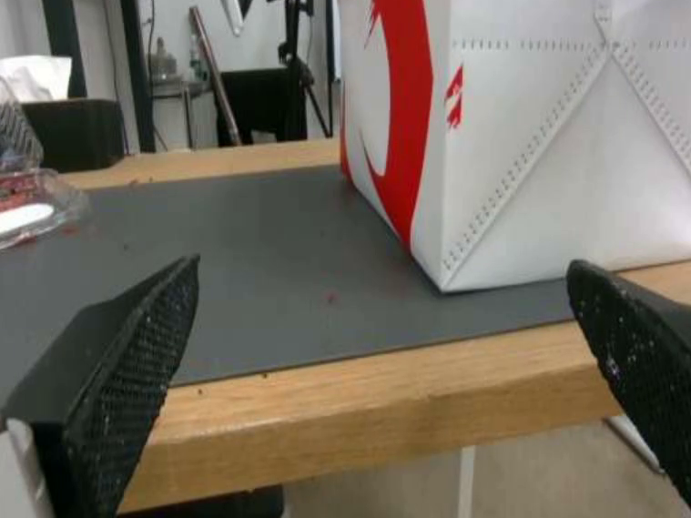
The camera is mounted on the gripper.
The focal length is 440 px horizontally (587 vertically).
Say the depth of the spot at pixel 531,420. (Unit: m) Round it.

Approximately 0.17 m

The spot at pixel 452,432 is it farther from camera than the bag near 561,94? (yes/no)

No

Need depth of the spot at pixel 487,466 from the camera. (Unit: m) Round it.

Approximately 1.27 m

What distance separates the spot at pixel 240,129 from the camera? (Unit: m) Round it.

Approximately 2.79 m

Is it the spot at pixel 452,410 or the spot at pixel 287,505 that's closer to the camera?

The spot at pixel 452,410

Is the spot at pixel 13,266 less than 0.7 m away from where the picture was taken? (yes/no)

Yes

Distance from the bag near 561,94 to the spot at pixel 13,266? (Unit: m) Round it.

Approximately 0.37 m

